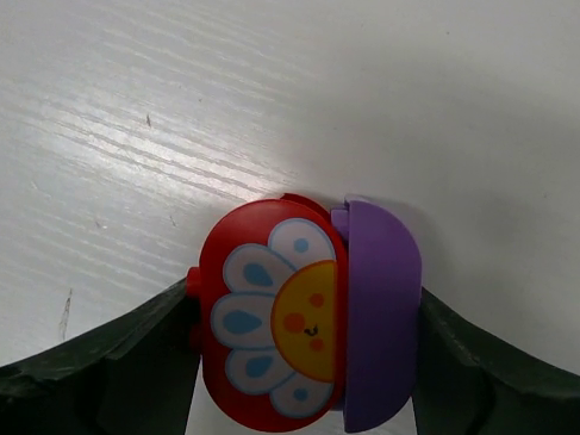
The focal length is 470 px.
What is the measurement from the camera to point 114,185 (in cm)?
15.4

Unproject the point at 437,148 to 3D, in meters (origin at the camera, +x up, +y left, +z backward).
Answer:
(0.022, -0.047, -0.146)

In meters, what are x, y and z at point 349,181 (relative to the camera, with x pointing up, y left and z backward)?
(0.011, -0.019, -0.149)

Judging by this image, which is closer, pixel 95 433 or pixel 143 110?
pixel 95 433

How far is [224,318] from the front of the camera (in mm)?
119

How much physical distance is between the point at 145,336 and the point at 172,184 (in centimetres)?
6.5

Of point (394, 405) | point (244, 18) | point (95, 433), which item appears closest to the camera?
point (95, 433)

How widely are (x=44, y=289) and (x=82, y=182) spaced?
0.124ft

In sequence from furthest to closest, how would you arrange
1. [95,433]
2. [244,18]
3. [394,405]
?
[244,18] → [394,405] → [95,433]

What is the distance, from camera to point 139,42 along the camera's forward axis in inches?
5.87

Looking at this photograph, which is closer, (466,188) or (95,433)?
(95,433)

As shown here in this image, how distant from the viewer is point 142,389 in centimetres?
9.7

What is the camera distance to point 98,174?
15.4cm

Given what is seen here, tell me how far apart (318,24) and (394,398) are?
0.111 m

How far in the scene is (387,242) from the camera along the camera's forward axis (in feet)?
0.386

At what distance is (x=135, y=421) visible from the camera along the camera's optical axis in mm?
93

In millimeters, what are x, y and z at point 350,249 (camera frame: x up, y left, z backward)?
(-8, -15, -116)

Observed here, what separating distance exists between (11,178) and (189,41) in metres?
0.072

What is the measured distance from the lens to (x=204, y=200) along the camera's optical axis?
152mm

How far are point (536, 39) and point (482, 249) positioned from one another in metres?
0.067

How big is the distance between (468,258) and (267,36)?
9.5 centimetres

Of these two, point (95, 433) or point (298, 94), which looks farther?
point (298, 94)

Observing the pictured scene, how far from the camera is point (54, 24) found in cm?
15.0
